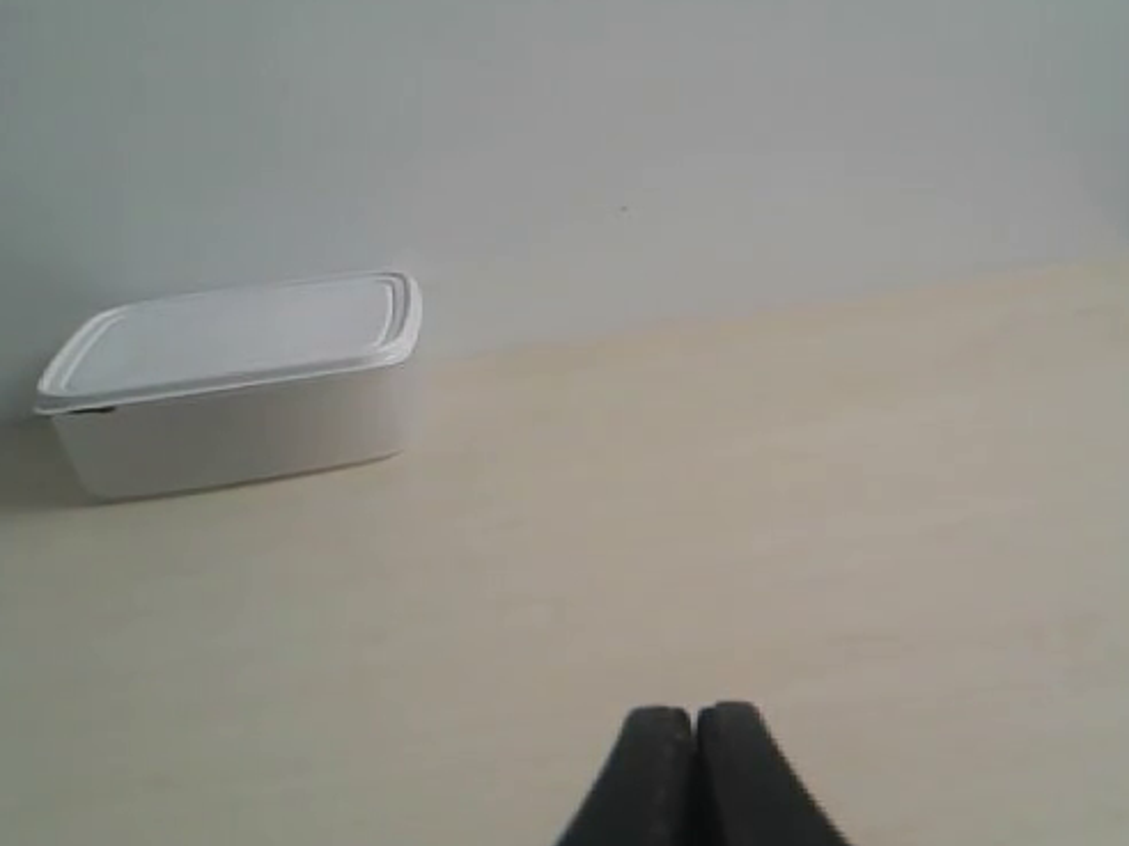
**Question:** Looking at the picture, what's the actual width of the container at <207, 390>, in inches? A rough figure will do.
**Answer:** approximately 7 in

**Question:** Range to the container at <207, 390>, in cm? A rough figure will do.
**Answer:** approximately 56 cm

